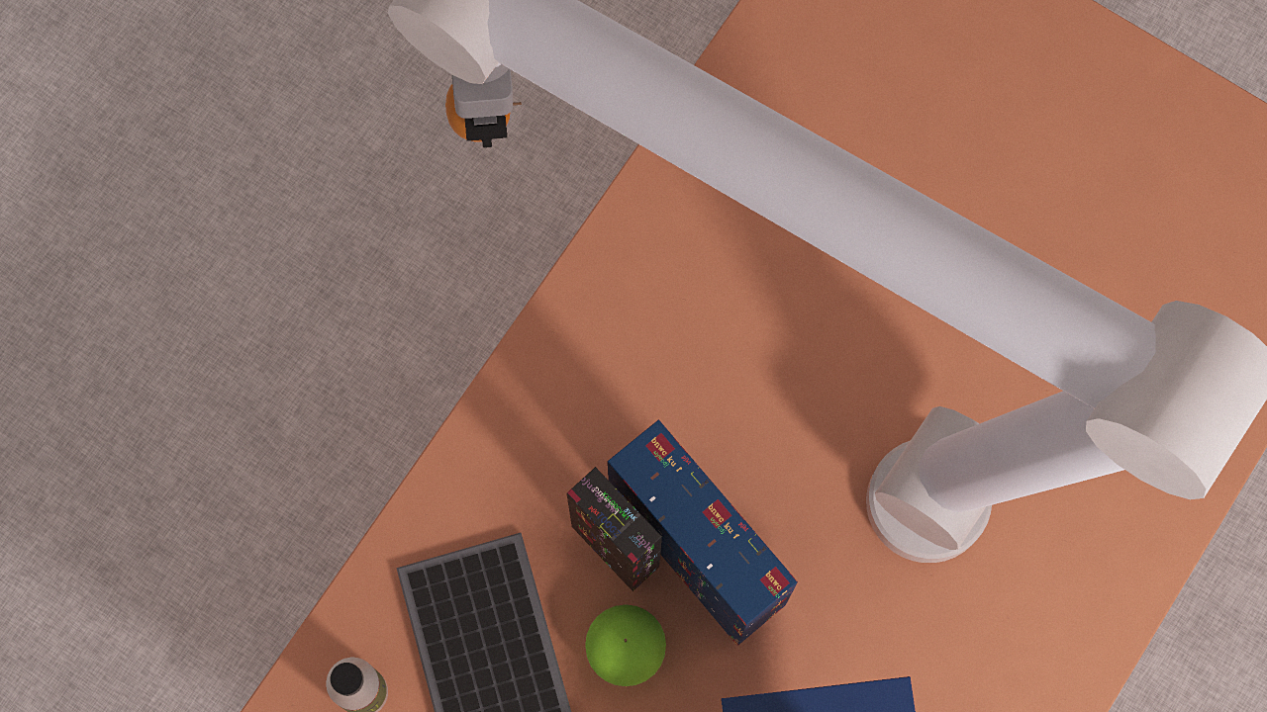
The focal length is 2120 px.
Roughly how far is the box near (702,533) from the bottle near (356,685) in the actual scene?
1: 35 cm 2: 21 cm
1: 35 cm
The bottle near (356,685) is less than 300 cm from camera, true?
1: No 2: Yes
2: Yes
For my depth test, please say which of the point at (948,42) and the box near (702,533) is the farther object.
1: the box near (702,533) 2: the point at (948,42)
2: the point at (948,42)
Distance of the point at (1191,214) from the lens?
1: 113 cm 2: 443 cm 3: 224 cm
3: 224 cm
In terms of distance from the camera, does the point at (341,536) exceed the point at (918,100)?
1: No 2: Yes
2: Yes
camera to the point at (892,200) distance pls
1: 632 cm 2: 74 cm 3: 309 cm 4: 151 cm
4: 151 cm
